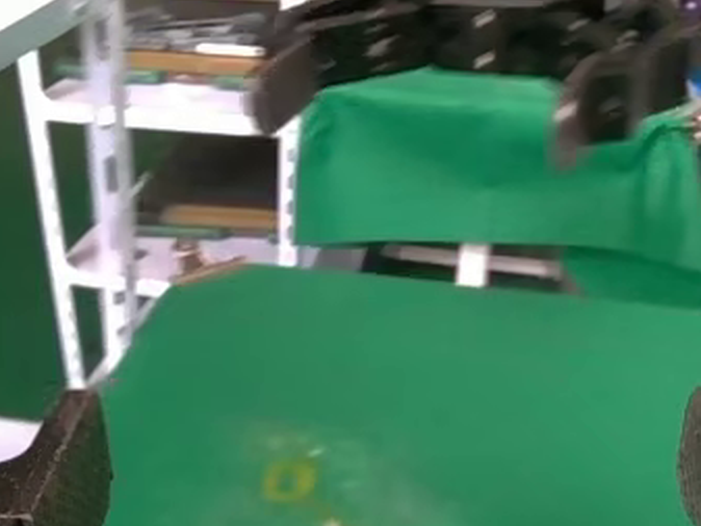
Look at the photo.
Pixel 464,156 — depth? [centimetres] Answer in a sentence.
Seen from the camera, pixel 464,156 lies at a depth of 188.2 centimetres.
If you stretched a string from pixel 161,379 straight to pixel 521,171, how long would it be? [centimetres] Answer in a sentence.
A straight line from pixel 161,379 to pixel 521,171 would be 132.8 centimetres long.
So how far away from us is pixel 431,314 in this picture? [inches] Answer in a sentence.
Seen from the camera, pixel 431,314 lies at a depth of 30.8 inches.
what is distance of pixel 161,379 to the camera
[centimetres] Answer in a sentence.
Along the camera's viewing axis, pixel 161,379 is 66.9 centimetres out.
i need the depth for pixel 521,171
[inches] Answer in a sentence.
The estimated depth of pixel 521,171 from the camera is 73.8 inches.
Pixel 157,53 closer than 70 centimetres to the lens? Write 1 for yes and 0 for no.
0
